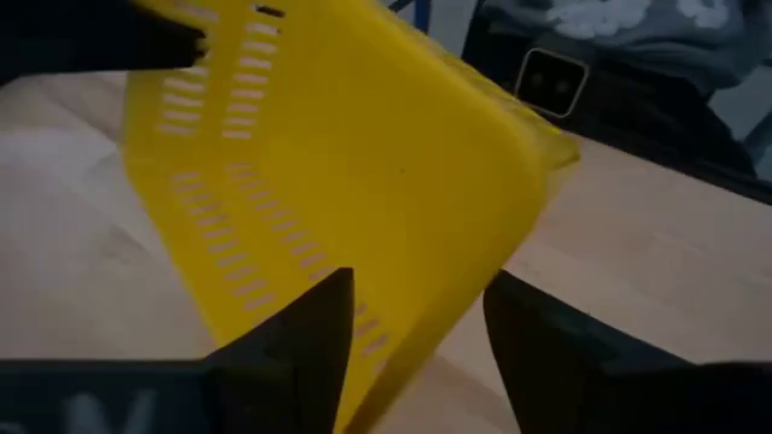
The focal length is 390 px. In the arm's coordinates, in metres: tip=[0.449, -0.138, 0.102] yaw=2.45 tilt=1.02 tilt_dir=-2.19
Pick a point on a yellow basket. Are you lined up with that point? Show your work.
Yellow basket: at (282, 187)
Going straight down, the gripper lands at: (436, 393)
Error right in the image ≈ -0.060 m
Error up in the image ≈ 0.067 m
Image right, in the arm's axes = (cos(yaw), sin(yaw)) = (cos(2.45), sin(2.45)) = (-0.770, 0.638)
Image up, in the arm's axes = (-sin(yaw), cos(yaw)) = (-0.638, -0.770)
Move = error right × image right + error up × image up = -0.060 × (-0.770, 0.638) + 0.067 × (-0.638, -0.770) = (0.003, -0.090) m
Target = tip + move = (0.449, -0.138) + (0.003, -0.090) = (0.452, -0.228) m
Length of the move = √(0.003² + (-0.090)²) = 0.090 m
Lined up (within 0.02 m)? 0.090 ≥ 0.02, so no
